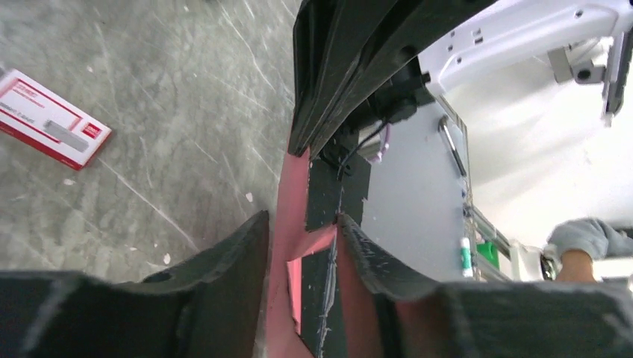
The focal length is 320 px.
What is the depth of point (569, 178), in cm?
150.8
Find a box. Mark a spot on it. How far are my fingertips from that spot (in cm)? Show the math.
Where the fingertips would meet: at (302, 218), depth ≈ 14.9 cm
Box: at (40, 118), depth ≈ 22.3 cm
Forward = object depth - fingertip depth = 22.3 - 14.9 = 7.4 cm
Right of the fingertips ≈ -18.6 cm
Down from the fingertips ≈ -6.1 cm
Straight-line distance = sqrt(forward^2 + right^2 + down^2) = sqrt(7.4^2 + (-18.6)^2 + (-6.1)^2) = 20.9 cm
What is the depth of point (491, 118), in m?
1.15
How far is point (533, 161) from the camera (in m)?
1.43
